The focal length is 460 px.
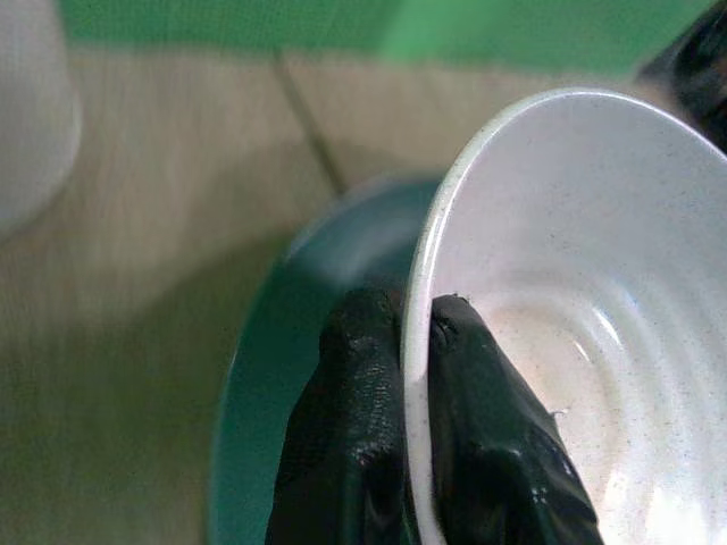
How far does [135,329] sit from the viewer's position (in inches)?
5.69

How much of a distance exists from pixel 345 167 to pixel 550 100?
12.8 centimetres

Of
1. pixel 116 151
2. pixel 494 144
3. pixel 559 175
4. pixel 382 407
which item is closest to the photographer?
pixel 382 407

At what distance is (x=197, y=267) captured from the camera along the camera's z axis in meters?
0.162

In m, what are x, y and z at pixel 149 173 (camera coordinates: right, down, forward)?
(-0.080, -0.038, 0.174)

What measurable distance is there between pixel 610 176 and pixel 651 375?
69 mm

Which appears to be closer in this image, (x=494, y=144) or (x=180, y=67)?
(x=494, y=144)

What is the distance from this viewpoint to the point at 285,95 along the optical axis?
0.738 feet

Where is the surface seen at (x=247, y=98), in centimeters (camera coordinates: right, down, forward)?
(-5.3, -8.1, 21.4)

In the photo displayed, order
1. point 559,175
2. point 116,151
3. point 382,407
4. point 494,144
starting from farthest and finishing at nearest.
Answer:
point 116,151 > point 559,175 > point 494,144 > point 382,407

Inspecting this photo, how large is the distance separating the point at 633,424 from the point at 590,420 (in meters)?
0.015

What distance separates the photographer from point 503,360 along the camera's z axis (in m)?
0.072

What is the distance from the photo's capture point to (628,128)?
0.124m

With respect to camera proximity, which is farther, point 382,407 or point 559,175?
point 559,175

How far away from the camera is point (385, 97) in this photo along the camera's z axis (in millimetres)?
261

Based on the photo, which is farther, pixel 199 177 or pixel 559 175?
pixel 199 177

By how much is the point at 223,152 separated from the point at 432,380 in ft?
0.510

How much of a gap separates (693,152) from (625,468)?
0.321 feet

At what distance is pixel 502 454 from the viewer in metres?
0.058

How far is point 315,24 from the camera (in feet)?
0.690

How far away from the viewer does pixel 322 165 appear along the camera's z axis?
215mm

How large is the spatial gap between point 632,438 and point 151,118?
0.692ft

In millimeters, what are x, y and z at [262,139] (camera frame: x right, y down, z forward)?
(-45, -60, 207)
